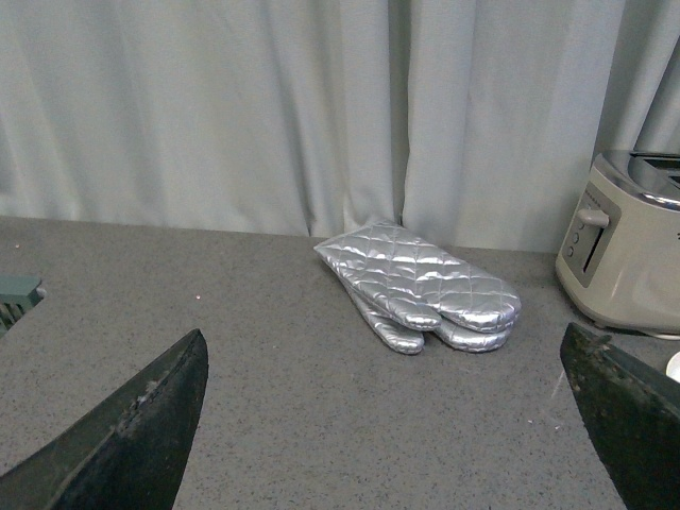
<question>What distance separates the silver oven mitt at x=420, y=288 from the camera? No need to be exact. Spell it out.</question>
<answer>fifty-four centimetres</answer>
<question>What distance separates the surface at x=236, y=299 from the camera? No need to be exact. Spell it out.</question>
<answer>fifty-seven centimetres</answer>
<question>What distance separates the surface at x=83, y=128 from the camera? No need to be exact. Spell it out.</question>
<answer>sixty-four centimetres</answer>
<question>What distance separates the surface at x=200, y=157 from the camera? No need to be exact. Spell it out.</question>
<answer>sixty-five centimetres</answer>
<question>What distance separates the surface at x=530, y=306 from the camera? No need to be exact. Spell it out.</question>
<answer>fifty-eight centimetres</answer>
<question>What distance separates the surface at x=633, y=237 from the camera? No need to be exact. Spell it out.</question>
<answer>forty-six centimetres</answer>
